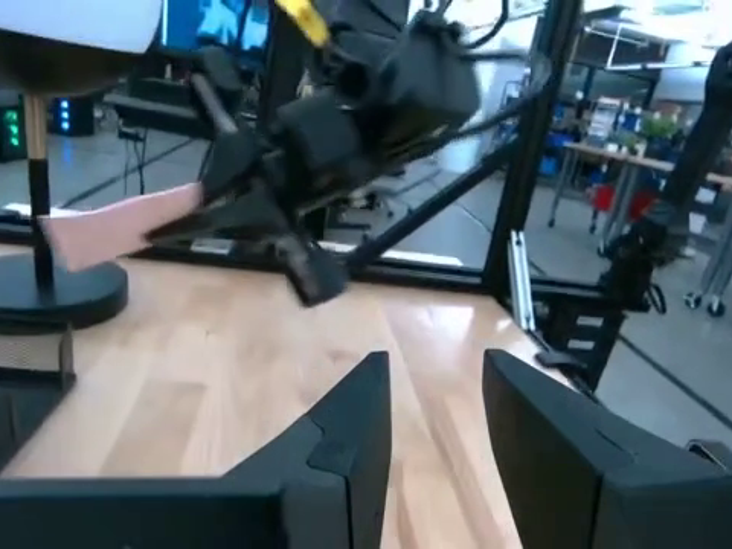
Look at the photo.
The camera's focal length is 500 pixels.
Operator: Tell me the distance from the viewpoint to pixel column 16, row 339. Use millimeters.
Robot: 392
Operator: Pixel column 177, row 360 vs pixel column 266, row 81: is the first one farther from the camera? Reply YES or NO.
Robot: NO.
Operator: Tell me how far into the scene pixel column 356, row 429 sits, measured from the camera. Use millimeters.
Robot: 69
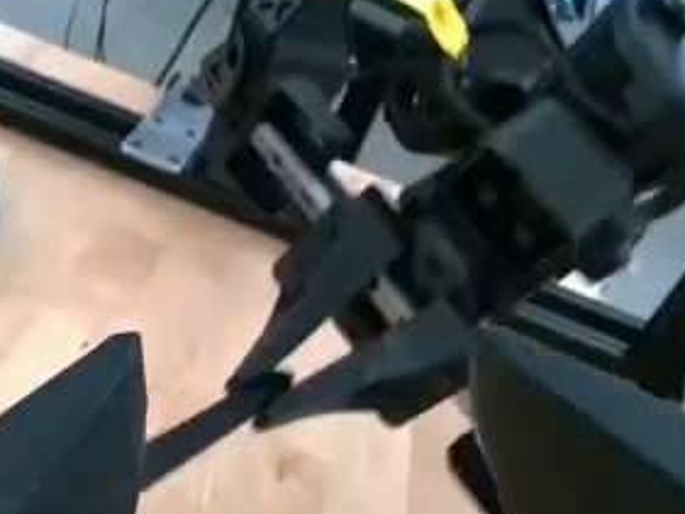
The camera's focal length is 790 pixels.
Operator: Tell me the distance from the viewpoint to pixel column 649, row 349. Use millimeters.
Robot: 640
Operator: Pixel column 457, row 310 vs pixel column 396, row 456: is the first one farther from the camera? Reply YES or NO.
Robot: NO.
Operator: Tell me how far into the scene pixel column 393, row 315 sits, measured from the camera. Use millimeters.
Robot: 300
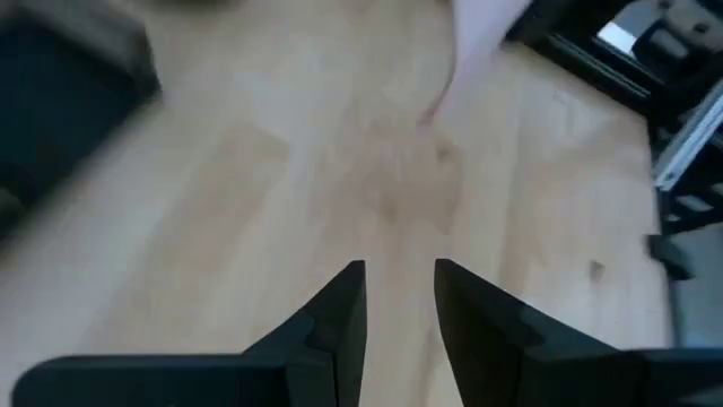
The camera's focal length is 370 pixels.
Operator: Tell me the distance from the viewpoint to pixel column 585, row 222. Use millimeters.
Robot: 352
Operator: Pixel column 232, row 235 vs pixel column 362, row 192: is the first one farther from the camera? Reply YES or NO.
Robot: NO.
Operator: Tell me how far into the scene pixel column 447, row 207 sits, measured from the camera. Use millimeters.
Robot: 302
